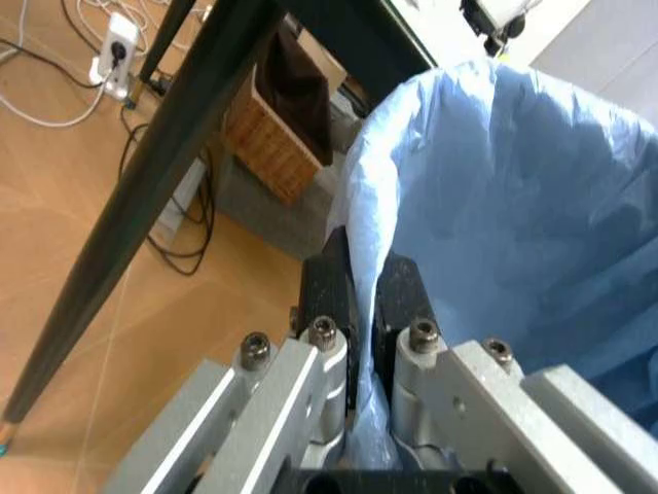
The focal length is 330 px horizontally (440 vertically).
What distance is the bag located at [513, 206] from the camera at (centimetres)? 19.1
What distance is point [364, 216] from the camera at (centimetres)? 10.5
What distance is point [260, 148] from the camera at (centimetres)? 104.8
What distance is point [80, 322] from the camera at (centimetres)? 39.7
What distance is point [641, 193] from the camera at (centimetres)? 17.5
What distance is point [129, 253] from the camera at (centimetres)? 36.1
